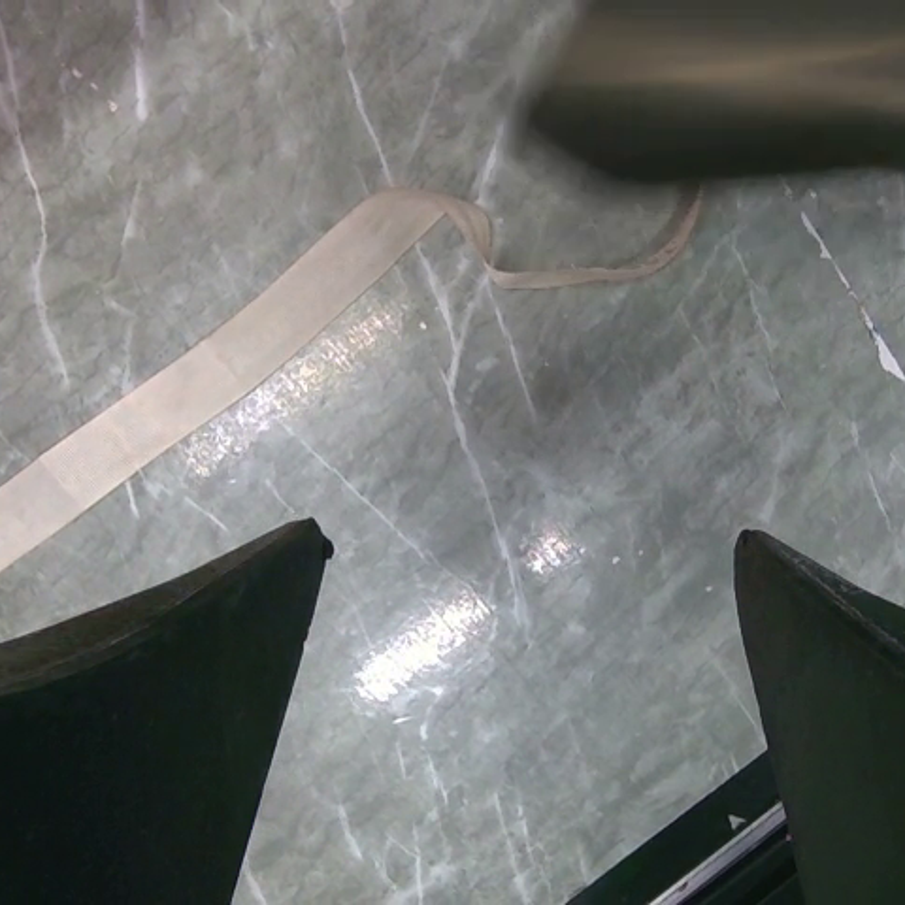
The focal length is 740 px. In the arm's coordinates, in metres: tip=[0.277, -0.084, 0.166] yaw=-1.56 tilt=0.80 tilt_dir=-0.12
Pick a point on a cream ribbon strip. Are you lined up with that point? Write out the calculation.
Cream ribbon strip: pixel (391, 221)
Going straight down, the gripper lands at: (491, 467)
Gap right in the image ≈ -0.040 m
Gap up in the image ≈ 0.097 m
Image right, in the arm's axes = (cos(yaw), sin(yaw)) = (cos(-1.56), sin(-1.56)) = (0.011, -1.000)
Image up, in the arm's axes = (-sin(yaw), cos(yaw)) = (1.000, 0.011)
Move = gap right × image right + gap up × image up = -0.040 × (0.011, -1.000) + 0.097 × (1.000, 0.011) = (0.097, 0.041) m
Goal = tip + move = (0.277, -0.084) + (0.097, 0.041) = (0.374, -0.043) m
Distance to move = √(0.097² + 0.041²) = 0.105 m
Lined up (within 0.02 m)? 0.105 ≥ 0.02, so no
